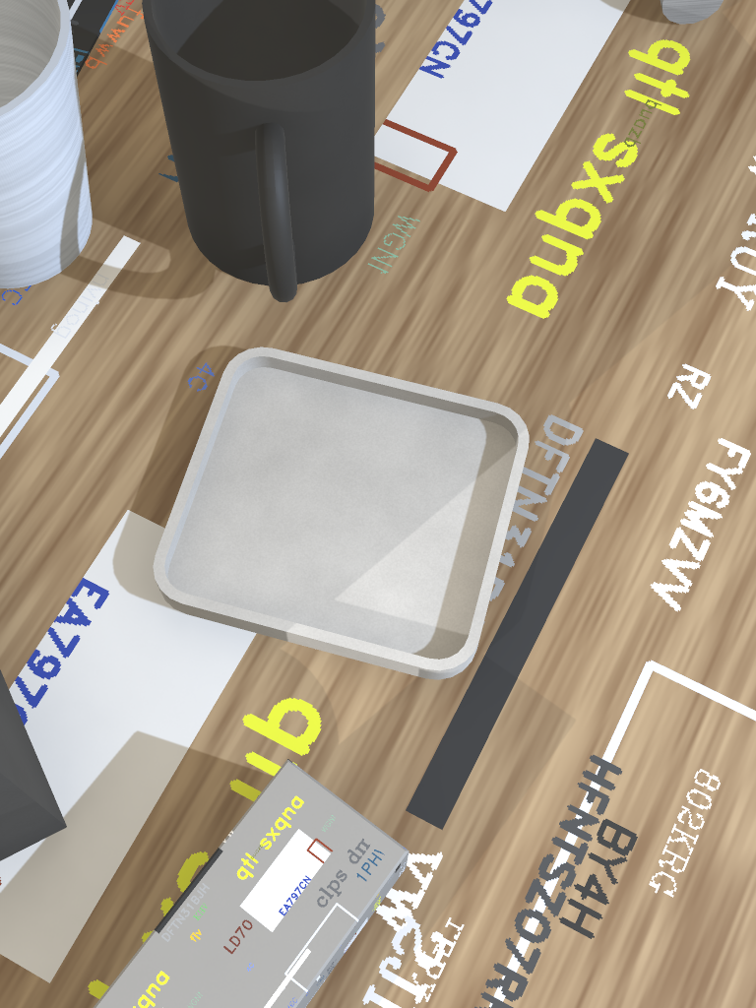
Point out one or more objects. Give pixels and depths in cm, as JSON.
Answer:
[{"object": "tray", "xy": [345, 512], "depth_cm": 46.8}]

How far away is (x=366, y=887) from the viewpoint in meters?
0.381

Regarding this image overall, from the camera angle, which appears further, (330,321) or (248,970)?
(330,321)

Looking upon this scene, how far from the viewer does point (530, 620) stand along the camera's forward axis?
1.491 ft

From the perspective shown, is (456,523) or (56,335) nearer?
(456,523)

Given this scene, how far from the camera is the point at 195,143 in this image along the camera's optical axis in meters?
0.444

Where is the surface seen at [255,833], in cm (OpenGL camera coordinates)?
(-3.7, -10.0, -38.7)

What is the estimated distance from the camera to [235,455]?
1.564 feet

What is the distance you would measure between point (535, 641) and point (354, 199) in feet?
0.587

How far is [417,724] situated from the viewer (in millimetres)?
439

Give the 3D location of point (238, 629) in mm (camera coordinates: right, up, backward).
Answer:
(-49, -44, -452)

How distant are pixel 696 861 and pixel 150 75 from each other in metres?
0.388

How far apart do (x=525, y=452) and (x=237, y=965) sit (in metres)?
0.204

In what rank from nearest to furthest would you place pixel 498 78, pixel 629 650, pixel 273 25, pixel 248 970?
pixel 248 970, pixel 629 650, pixel 273 25, pixel 498 78

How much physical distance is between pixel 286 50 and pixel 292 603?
0.702ft

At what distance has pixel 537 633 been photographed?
1.485 feet

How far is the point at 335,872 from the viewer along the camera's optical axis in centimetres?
38.3

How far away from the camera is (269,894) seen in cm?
38.0
